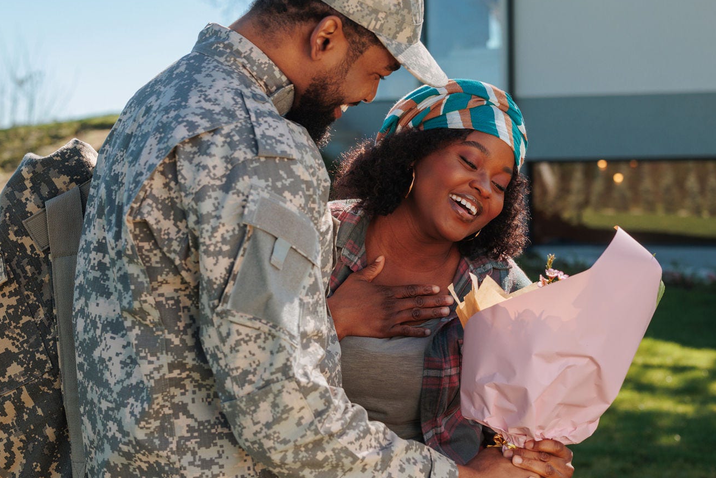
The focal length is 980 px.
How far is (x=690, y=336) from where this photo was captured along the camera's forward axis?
370 inches

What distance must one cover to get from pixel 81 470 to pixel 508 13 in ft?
41.1

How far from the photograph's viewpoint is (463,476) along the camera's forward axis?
1897mm

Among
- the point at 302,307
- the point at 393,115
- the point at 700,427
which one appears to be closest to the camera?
the point at 302,307

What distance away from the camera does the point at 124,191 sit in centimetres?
167

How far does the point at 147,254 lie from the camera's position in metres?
1.65

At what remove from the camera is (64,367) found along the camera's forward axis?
191 centimetres

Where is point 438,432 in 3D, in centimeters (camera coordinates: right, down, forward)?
(20, 47, 238)

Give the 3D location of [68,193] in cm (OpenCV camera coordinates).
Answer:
(-57, -9, 196)

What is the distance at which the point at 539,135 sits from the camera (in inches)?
538

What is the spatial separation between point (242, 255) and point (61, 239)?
1.76ft

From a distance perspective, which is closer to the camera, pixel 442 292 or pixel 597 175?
pixel 442 292

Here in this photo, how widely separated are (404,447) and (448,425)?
65 cm

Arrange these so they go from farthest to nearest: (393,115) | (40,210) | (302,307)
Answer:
1. (393,115)
2. (40,210)
3. (302,307)

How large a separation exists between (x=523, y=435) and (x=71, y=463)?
36.4 inches

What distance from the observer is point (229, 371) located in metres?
1.59

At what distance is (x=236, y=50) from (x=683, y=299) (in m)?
10.1

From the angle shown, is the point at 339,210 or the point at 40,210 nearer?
the point at 40,210

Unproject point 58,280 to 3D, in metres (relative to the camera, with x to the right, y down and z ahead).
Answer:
(-0.58, 0.08, 1.93)

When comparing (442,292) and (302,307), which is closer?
(302,307)

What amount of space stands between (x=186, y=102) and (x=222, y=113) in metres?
0.07

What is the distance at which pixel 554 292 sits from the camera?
204cm

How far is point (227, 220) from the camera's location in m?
1.58
